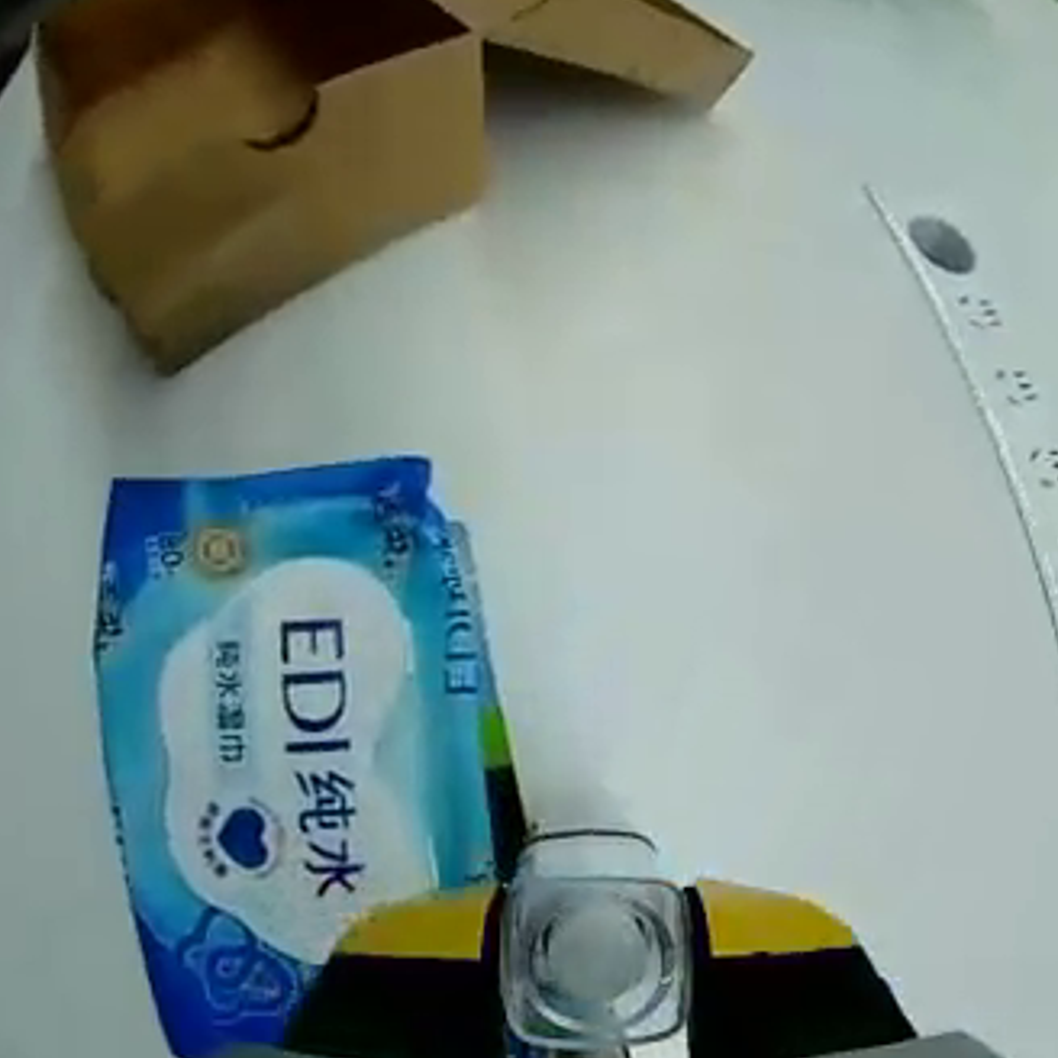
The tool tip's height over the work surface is 8.3 centimetres.
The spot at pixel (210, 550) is 4.3 centimetres above the work surface.
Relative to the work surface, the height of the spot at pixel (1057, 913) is 0.0 centimetres.
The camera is 21.8 centimetres above the work surface.
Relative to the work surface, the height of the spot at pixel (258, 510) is 4.6 centimetres.
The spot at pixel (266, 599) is 4.2 centimetres above the work surface.
